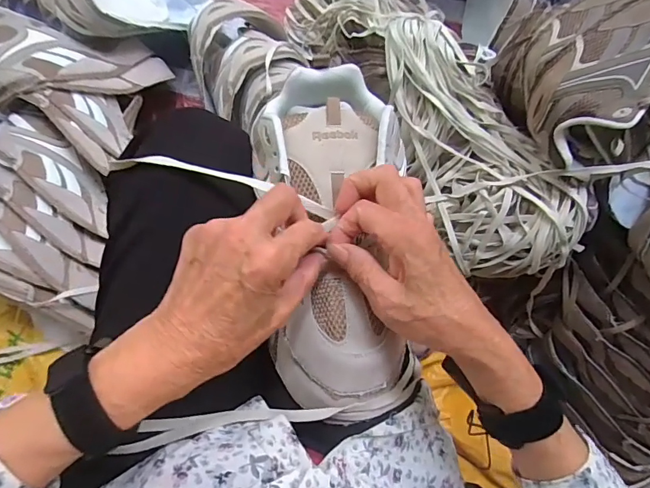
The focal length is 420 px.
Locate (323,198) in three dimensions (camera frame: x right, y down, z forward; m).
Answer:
(-0.001, -0.036, 0.335)

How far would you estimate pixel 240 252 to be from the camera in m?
0.25

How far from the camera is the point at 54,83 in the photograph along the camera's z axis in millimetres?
605

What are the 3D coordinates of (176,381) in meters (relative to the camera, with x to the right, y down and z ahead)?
(-0.086, 0.080, 0.249)

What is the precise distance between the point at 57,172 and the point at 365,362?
53.2 centimetres

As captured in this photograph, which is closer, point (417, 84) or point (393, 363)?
point (393, 363)

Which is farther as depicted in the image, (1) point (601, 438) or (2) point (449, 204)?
(1) point (601, 438)

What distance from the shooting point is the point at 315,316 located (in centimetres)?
32.8

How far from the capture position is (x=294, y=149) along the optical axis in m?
0.34

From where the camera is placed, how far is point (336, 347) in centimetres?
31.3

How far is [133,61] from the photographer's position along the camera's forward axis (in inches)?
27.90

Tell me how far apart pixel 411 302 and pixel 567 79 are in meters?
0.34

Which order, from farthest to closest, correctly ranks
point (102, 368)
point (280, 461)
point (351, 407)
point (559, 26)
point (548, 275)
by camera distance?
point (548, 275), point (559, 26), point (351, 407), point (280, 461), point (102, 368)

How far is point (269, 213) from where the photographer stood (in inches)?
10.64

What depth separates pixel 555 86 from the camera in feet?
1.48

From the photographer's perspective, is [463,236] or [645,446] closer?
[463,236]

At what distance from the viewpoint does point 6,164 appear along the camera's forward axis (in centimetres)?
57.5

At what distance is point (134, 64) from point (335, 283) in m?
0.58

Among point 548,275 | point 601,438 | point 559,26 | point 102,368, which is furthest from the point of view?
point 601,438

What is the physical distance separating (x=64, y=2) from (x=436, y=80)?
542 mm

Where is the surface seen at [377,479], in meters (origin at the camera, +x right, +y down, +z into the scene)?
(0.040, 0.178, 0.320)

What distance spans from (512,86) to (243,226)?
581 mm

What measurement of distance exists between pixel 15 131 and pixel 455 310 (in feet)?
2.08
